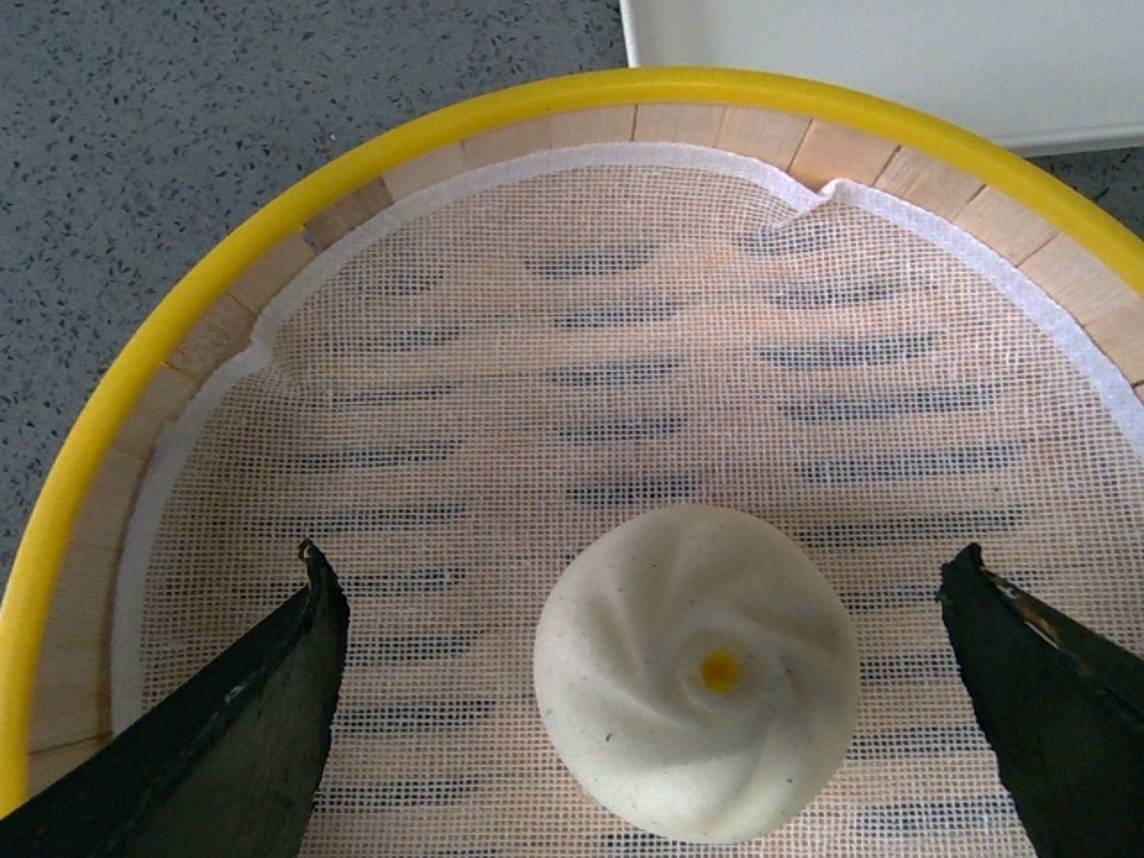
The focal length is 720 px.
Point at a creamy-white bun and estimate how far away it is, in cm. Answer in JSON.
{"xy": [698, 660], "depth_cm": 10.8}
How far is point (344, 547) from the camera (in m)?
0.147
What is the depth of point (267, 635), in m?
0.081
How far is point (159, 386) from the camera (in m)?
0.127
